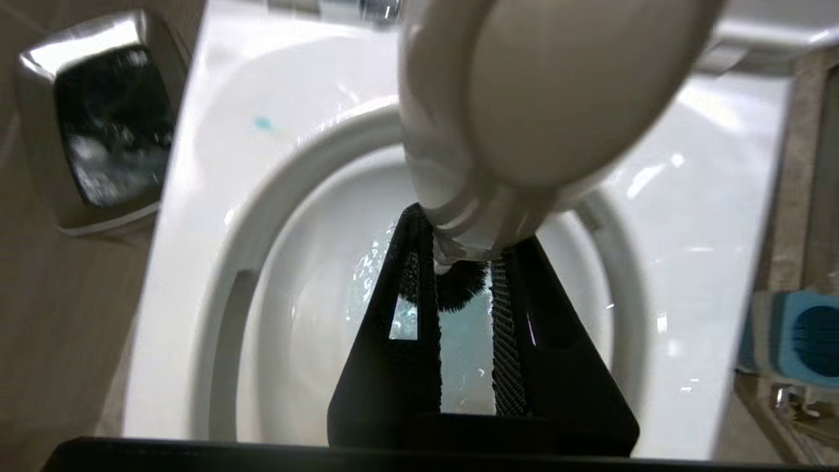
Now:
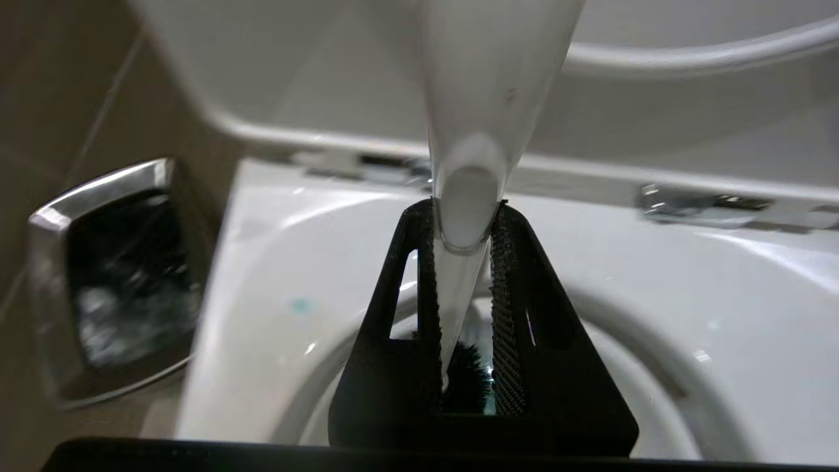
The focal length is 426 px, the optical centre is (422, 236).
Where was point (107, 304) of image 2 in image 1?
[100, 155]
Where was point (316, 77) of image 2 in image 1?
out of view
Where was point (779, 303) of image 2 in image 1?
[681, 141]
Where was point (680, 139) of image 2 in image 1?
out of view
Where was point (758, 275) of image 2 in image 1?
[668, 115]
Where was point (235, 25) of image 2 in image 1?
out of view
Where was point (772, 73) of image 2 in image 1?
out of view
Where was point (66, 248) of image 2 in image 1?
[55, 98]
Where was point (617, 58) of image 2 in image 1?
out of view
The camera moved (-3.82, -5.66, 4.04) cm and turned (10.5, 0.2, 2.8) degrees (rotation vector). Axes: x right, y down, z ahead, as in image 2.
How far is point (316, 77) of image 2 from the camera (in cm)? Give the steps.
Match in image 1: out of view, so can't triangulate
Depth by eye ≈ 20.2 cm
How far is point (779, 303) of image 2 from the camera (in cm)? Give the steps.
Match in image 1: (681, 141)
Lens distortion: small
With the camera's turn undone = (681, 141) rotated by (-10.5, -0.2, -2.8) degrees = (669, 209)
Parallax in x = 669 - 779 = -110 px
Pixels from centre = 669 - 422 = 247 px
Depth = (focal length * move right - pixels from centre * move ahead) / parallax = (426 * (-3.82) - 247 * 4.04) / (-110) = (-1627.32 - 997.88) / (-110) = -2625.2 / (-110) = 23.9 cm
